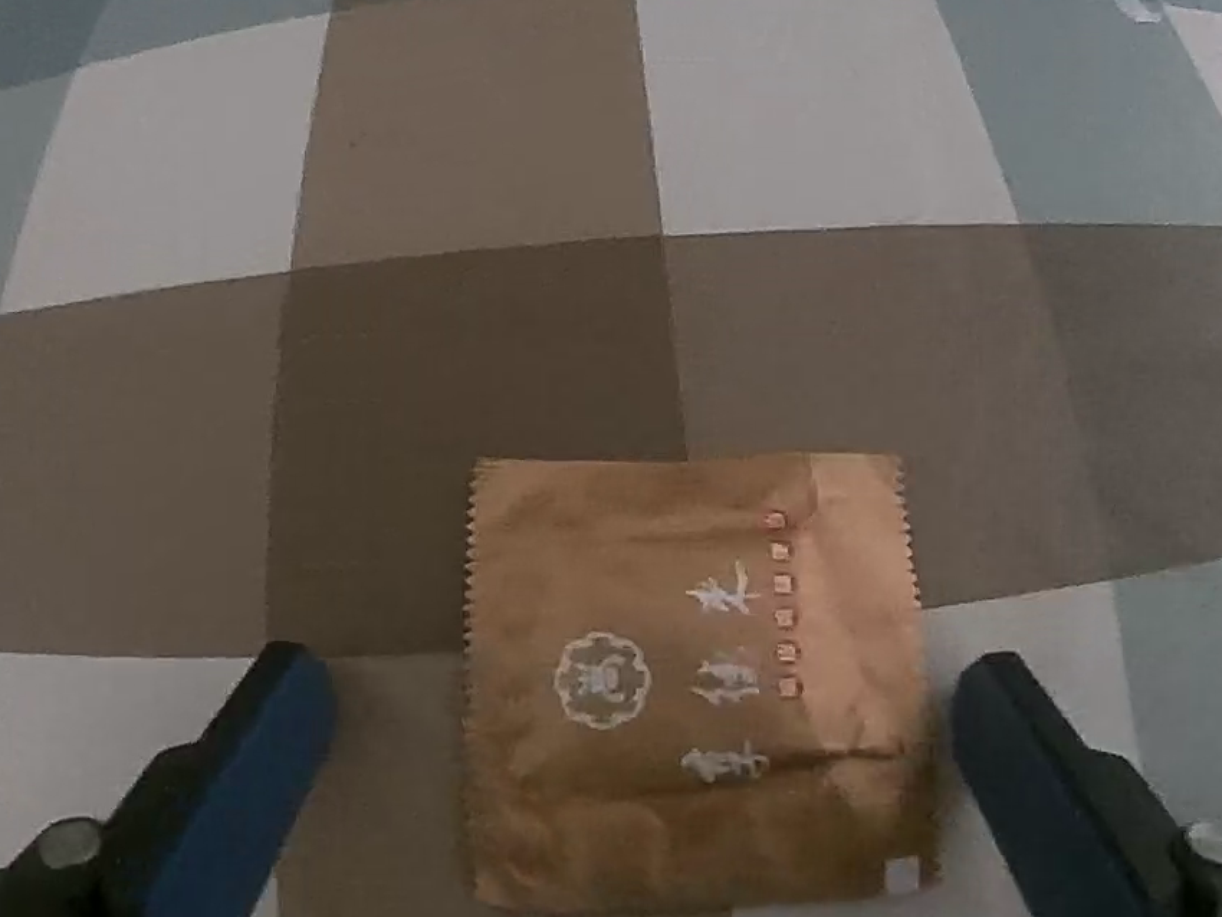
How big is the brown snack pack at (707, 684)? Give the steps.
Physical span ≈ 6.2 cm
Endpoints: (467, 690), (924, 679)
Apparent span = √((924 − 467)² + (690 − 679)²) = 457 px
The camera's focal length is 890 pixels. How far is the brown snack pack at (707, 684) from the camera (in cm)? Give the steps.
Distance = focal length × physical span ÷ apparent span = 890 × 6.2 ÷ 457 = 12.1 cm
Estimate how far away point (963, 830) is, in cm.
10.6
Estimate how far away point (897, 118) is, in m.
0.148
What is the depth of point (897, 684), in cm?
11.3
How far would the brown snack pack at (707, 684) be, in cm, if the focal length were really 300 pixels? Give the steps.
Distance = focal length × physical span ÷ apparent span = 300 × 6.2 ÷ 457 = 4.1 cm
